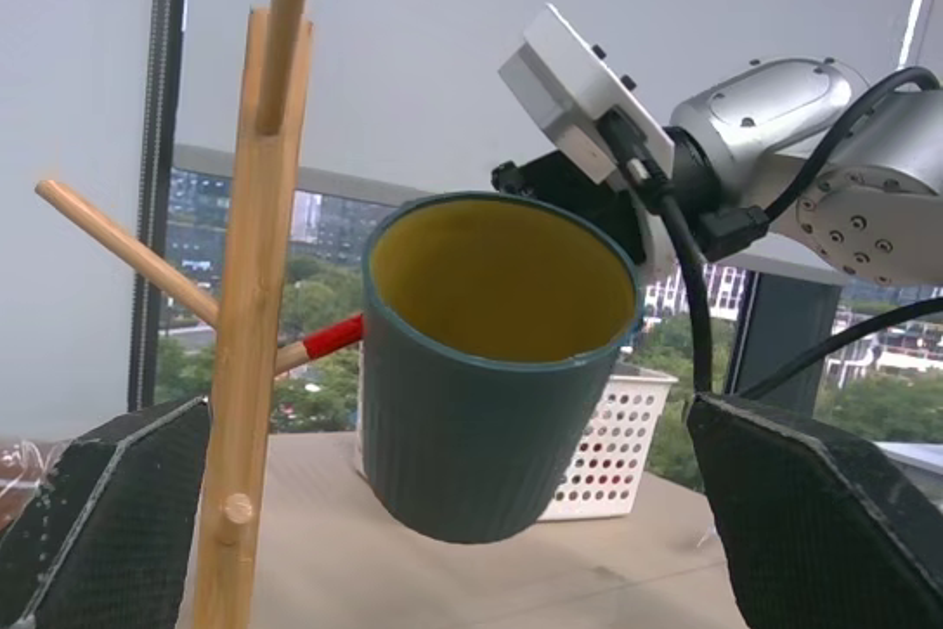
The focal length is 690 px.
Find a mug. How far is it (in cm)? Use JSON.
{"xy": [505, 378], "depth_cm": 17.8}
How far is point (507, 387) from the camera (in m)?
0.18
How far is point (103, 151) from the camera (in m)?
0.64
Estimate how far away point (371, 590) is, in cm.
44.0
